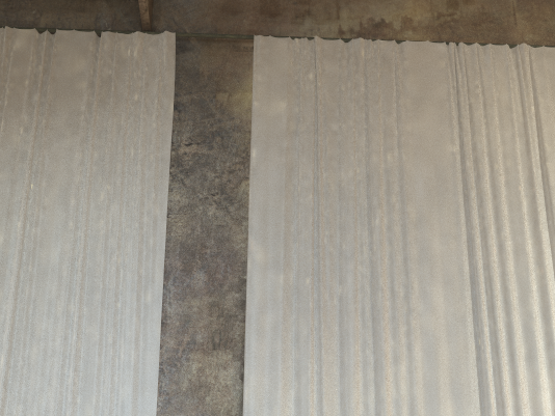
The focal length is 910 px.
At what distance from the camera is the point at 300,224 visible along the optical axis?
34.6 feet

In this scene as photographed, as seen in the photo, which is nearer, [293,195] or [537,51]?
[293,195]

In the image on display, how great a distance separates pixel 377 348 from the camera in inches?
388

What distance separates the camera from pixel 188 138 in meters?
11.2

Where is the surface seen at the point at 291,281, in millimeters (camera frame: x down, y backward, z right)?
(835, -10262, 158)

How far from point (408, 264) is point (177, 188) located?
113 inches

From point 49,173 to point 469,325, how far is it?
5.11 meters

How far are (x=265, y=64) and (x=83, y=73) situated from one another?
2.23m

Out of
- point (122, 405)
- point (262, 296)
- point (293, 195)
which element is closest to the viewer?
point (122, 405)

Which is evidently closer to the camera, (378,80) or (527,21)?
(378,80)

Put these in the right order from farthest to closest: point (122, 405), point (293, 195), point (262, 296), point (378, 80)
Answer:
point (378, 80) > point (293, 195) > point (262, 296) > point (122, 405)

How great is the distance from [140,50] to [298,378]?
4647mm

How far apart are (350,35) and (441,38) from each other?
1.19 metres

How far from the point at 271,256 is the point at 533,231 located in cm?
310

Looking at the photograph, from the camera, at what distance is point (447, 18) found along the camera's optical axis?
1231cm

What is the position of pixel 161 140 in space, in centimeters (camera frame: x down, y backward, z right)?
(-79, -1103, -138)

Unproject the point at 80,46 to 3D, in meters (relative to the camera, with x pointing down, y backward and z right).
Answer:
(-1.99, -11.61, -2.44)

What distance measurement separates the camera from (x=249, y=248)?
34.1 feet

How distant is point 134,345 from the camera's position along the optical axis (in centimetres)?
975

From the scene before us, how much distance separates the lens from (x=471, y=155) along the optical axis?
11.1 m

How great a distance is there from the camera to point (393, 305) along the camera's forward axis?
33.2 feet

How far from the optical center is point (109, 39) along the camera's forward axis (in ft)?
38.2
